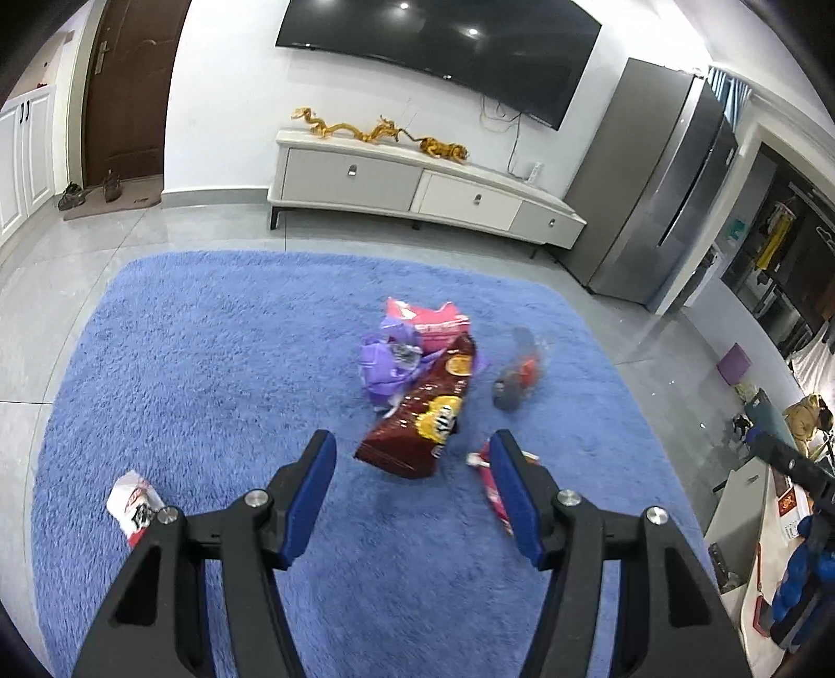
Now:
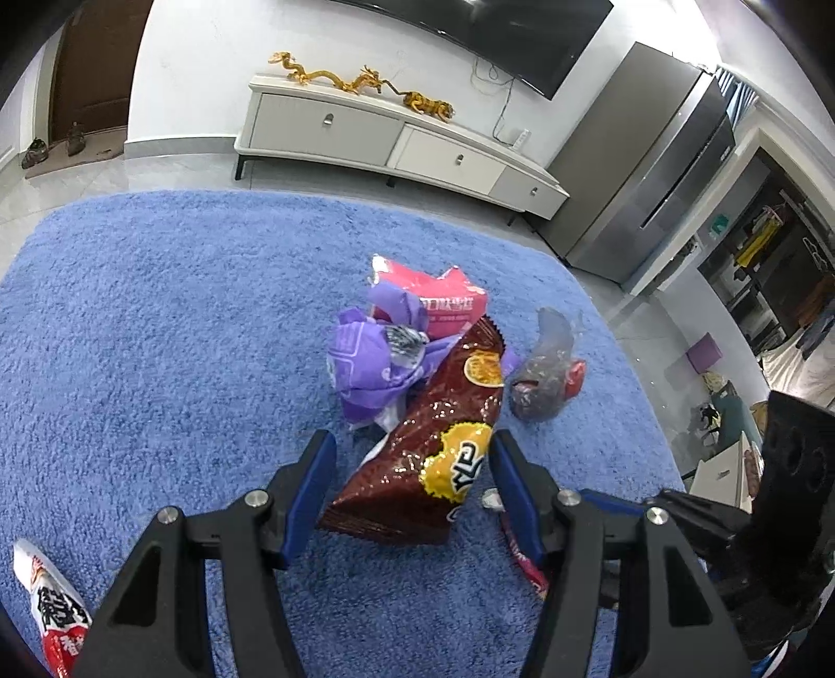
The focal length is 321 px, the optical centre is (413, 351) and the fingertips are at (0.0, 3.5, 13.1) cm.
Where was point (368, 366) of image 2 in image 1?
[382, 369]
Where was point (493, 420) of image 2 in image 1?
[463, 396]
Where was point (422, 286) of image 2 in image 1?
[421, 317]
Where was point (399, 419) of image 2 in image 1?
[402, 395]
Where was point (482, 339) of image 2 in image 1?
[461, 347]
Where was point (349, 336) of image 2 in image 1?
[370, 352]
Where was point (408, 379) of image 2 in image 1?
[409, 376]
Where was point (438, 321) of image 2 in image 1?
[433, 339]
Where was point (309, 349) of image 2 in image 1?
[348, 361]
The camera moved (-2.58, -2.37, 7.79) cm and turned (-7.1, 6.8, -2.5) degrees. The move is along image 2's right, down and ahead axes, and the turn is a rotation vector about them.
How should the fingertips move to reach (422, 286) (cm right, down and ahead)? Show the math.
In image 1: (421, 317)
Lens distortion: small
With the camera's turn undone = (421, 317) rotated by (7.1, -6.8, 2.5) degrees = (385, 275)
Disparity in x = 385 - 422 = -37 px
Pixels from centre = 385 - 413 = -28 px
Depth = (focal length * move right - pixels from centre * move ahead) / disparity = (321 * (-2.58) - (-28) * 7.79) / (-37) = (-828.18 - (-218.12)) / (-37) = -610.06 / (-37) = 16.5 cm
Right of the camera = (x - centre x) * depth / focal length = (422 - 413) * 16.5 / 321 = 0.5 cm
Down from the camera = (y - centre y) * depth / focal length = (286 - 351) * 16.5 / 321 = -3.3 cm
From the fingertips = (right, down, depth) - fingertips = (0.5, -3.3, 16.5) - (0.0, 3.5, 13.1) = (0.5, -6.8, 3.4) cm
Between the fingers? no
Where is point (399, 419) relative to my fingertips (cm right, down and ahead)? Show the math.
In image 1: (402, 395)
Lens distortion: small
With the camera's turn undone = (402, 395) rotated by (7.1, -6.8, 2.5) degrees = (363, 354)
Disparity in y = 354 - 419 = -65 px
Pixels from centre = 354 - 351 = 3 px
Depth = (focal length * move down - pixels from centre * move ahead) / disparity = (321 * (-2.37) - 3 * 7.79) / (-65) = (-760.77 - 23.37) / (-65) = -784.14 / (-65) = 12.1 cm
Right of the camera = (x - centre x) * depth / focal length = (399 - 413) * 12.1 / 321 = -0.5 cm
Down from the camera = (y - centre y) * depth / focal length = (419 - 351) * 12.1 / 321 = 2.6 cm
From the fingertips = (right, down, depth) - fingertips = (-0.5, 2.6, 12.1) - (0.0, 3.5, 13.1) = (-0.5, -0.9, -1.0) cm
Between the fingers? maybe
